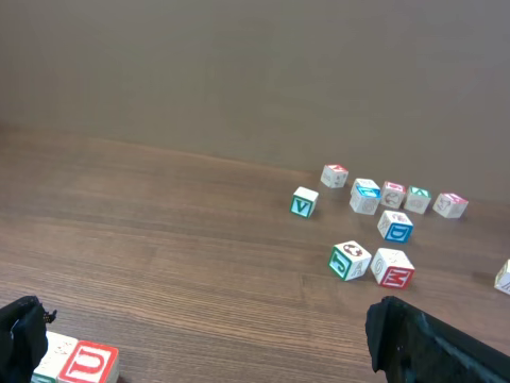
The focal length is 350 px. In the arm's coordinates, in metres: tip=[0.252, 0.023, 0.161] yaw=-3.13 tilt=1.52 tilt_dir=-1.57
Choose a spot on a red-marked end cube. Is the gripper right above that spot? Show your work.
Red-marked end cube: at (89, 361)
Spot straight below the gripper: below the image
Offset right in the image ≈ -0.063 m
Offset up in the image ≈ 0.080 m
Image right, in the arm's axes = (cos(yaw), sin(yaw)) = (cos(-3.13), sin(-3.13)) = (-1.000, -0.012)
Image up, in the arm's axes = (-sin(yaw), cos(yaw)) = (0.012, -1.000)
Move = offset right × image right + offset up × image up = -0.063 × (-1.000, -0.012) + 0.080 × (0.012, -1.000) = (0.064, -0.079) m
Target = tip + move = (0.252, 0.023) + (0.064, -0.079) = (0.316, -0.056) m
Length of the move = √(0.064² + (-0.079)²) = 0.102 m
Lined up (within 0.02 m)? 0.102 ≥ 0.02, so no
